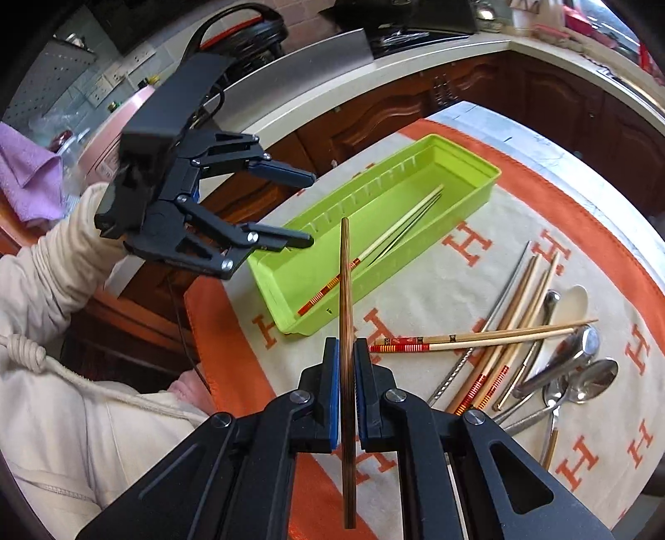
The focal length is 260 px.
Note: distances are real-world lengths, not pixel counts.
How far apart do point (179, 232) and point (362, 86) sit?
0.454m

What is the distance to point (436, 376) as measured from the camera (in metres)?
0.236

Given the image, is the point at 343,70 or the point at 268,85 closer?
the point at 268,85

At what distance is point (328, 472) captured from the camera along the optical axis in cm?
22.1

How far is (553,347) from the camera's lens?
0.663 feet

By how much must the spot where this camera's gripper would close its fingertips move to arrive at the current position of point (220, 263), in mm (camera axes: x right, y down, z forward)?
(-88, -52, 34)

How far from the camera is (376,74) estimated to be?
38.0 cm

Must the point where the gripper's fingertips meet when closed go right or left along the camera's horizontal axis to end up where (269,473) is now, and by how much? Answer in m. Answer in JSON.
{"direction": "left", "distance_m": 0.019}

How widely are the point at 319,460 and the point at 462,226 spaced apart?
0.325 meters

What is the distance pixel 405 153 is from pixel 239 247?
0.269 metres

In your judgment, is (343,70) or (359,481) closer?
(359,481)

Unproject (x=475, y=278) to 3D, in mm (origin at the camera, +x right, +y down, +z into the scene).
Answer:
(150, -8, 264)

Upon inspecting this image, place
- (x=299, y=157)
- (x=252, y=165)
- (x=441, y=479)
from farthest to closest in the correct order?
(x=299, y=157) > (x=252, y=165) > (x=441, y=479)

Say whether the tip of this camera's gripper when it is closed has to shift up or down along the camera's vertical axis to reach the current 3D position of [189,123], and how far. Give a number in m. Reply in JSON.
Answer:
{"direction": "up", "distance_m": 0.125}

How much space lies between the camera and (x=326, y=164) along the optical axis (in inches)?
20.42

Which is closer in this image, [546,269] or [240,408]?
[546,269]

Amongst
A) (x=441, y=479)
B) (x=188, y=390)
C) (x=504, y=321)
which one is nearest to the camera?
(x=441, y=479)

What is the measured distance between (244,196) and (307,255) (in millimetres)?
234

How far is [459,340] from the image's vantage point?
23.8cm

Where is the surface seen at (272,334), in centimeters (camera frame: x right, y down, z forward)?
(-9.1, 6.2, 31.0)

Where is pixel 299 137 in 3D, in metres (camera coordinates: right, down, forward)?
(-0.088, -0.287, 0.430)

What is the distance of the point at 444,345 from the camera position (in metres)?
0.241

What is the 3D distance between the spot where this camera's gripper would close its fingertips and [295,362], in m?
0.176

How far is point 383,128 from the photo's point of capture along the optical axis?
1.709 ft

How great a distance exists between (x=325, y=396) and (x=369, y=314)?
0.207 meters

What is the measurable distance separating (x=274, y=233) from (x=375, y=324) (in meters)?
0.149

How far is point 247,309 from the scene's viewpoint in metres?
0.338
